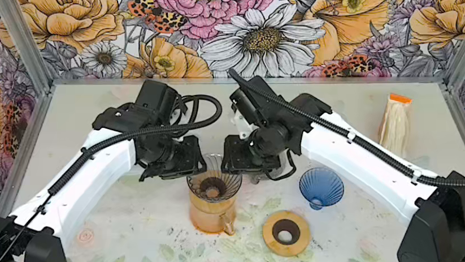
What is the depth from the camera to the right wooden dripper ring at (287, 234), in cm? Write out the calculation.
Opposite edges: (270, 217), (304, 250)
True size: about 9.8 cm
Apparent size = sqrt((304 - 270)^2 + (250 - 217)^2) = 47 px
Focal length: about 430 px
Distance from the camera = focal length * true size / apparent size = 430 * 9.8 / 47 = 89.7 cm
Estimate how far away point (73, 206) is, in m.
0.50
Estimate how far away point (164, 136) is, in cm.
72.6
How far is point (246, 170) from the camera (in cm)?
76.5
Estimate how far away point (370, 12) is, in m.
1.10
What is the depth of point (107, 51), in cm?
120.5
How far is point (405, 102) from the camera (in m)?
1.03
